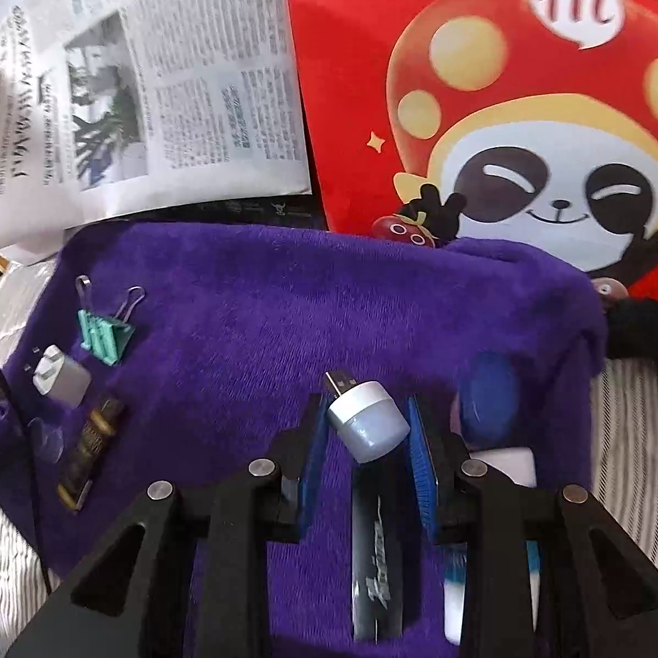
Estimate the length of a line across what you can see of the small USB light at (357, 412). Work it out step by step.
Real span ~ 2.1 cm
Endpoints: (334, 428), (388, 394)
Span in the image = sqrt((388 - 334)**2 + (428 - 394)**2) = 64 px
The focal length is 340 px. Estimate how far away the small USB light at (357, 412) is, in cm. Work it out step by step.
Distance = focal length * real span / span in the image = 340 * 2.1 / 64 = 11.2 cm
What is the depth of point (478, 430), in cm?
11.2
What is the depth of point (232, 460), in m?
0.136
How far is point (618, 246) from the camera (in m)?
0.128
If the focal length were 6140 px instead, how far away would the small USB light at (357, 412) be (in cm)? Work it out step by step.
Distance = focal length * real span / span in the image = 6140 * 2.1 / 64 = 201.5 cm
